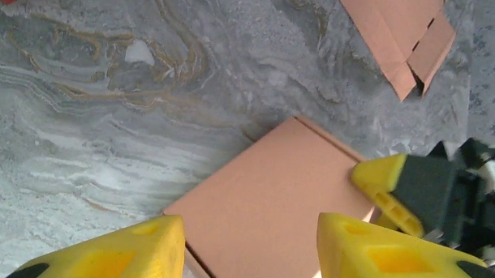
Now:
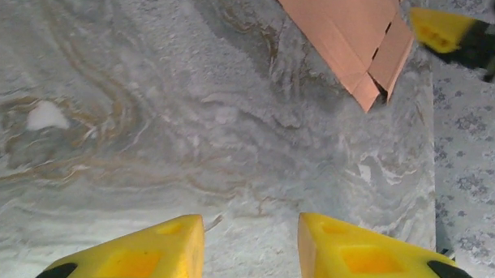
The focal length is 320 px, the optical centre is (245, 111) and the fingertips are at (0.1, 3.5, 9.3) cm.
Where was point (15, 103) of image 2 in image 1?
[118, 37]
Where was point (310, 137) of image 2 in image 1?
[347, 113]
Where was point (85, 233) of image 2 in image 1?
[157, 155]
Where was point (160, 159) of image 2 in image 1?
[220, 106]
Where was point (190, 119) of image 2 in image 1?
[247, 76]
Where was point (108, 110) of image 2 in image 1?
[184, 56]
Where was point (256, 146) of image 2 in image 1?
[300, 111]
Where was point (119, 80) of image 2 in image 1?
[195, 33]
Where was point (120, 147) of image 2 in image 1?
[190, 89]
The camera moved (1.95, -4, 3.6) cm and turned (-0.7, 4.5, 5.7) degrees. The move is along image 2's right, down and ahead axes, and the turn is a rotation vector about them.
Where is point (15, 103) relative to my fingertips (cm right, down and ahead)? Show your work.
Match in image 1: (118, 37)
Lens distortion: small
Without the rotation = (118, 37) rotated by (0.7, -4.5, -5.7) degrees = (80, 45)
Parallax in x = 80 - 15 = 65 px
Pixels from centre = 80 - 245 = -165 px
Depth = (focal length * move right - pixels from centre * move ahead) / parallax = (320 * 1.95 - (-165) * 3.6) / 65 = (624 - (-594)) / 65 = 1218 / 65 = 18.7 cm
Right of the camera ≈ -13.6 cm
Down from the camera ≈ -0.5 cm
From the fingertips = (right, down, depth) - fingertips = (-13.6, -0.5, 18.7) - (0.1, 3.5, 9.3) = (-13.7, -4.0, 9.4) cm
Is that point where the fingertips would close? no
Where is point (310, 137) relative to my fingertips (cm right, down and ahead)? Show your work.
Match in image 1: (347, 113)
Lens distortion: small
Without the rotation = (347, 113) rotated by (0.7, -4.5, -5.7) degrees = (320, 100)
Parallax in y = 100 - 137 = -37 px
Pixels from centre = 100 - 111 = -11 px
Depth = (focal length * move down - pixels from centre * move ahead) / parallax = (320 * (-4) - (-11) * 3.6) / (-37) = (-1280 - (-39.6)) / (-37) = -1240.4 / (-37) = 33.5 cm
Right of the camera = (x - centre x) * depth / focal length = (310 - 245) * 33.5 / 320 = 6.8 cm
Down from the camera = (y - centre y) * depth / focal length = (137 - 111) * 33.5 / 320 = 2.7 cm
From the fingertips = (right, down, depth) - fingertips = (6.8, 2.7, 33.5) - (0.1, 3.5, 9.3) = (6.7, -0.8, 24.2) cm
Is that point where the fingertips would close? no
